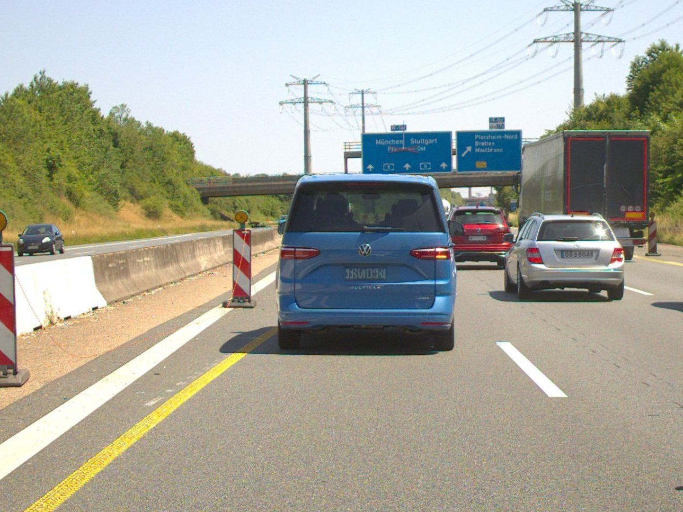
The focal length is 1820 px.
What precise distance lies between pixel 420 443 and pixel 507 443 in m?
0.56

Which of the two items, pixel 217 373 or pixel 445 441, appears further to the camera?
pixel 217 373

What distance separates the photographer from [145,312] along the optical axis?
26365mm

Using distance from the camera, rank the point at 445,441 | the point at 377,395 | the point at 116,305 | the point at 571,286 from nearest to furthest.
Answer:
the point at 445,441
the point at 377,395
the point at 116,305
the point at 571,286

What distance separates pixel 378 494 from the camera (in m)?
9.61

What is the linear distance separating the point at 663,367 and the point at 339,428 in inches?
216

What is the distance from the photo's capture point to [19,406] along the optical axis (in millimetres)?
13782

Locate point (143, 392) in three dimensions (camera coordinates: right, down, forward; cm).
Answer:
(-163, 111, 1507)

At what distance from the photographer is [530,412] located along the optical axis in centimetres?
1358

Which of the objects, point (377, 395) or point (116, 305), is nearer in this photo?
point (377, 395)

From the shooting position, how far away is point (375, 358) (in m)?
18.3

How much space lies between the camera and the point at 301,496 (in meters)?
9.64

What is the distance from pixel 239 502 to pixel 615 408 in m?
5.00

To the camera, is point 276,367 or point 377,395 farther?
point 276,367

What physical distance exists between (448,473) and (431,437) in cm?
149

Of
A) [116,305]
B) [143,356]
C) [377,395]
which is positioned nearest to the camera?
[377,395]

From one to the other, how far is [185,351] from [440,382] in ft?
13.4

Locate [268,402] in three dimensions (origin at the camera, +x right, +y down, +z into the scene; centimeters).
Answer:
(-56, 113, 1413)

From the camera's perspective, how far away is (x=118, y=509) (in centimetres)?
912

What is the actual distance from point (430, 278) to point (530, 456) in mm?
7223

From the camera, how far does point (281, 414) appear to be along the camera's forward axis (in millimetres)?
13344

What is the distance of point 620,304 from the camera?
2798 centimetres

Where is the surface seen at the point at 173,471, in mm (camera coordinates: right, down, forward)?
(-964, 1231, 10490)
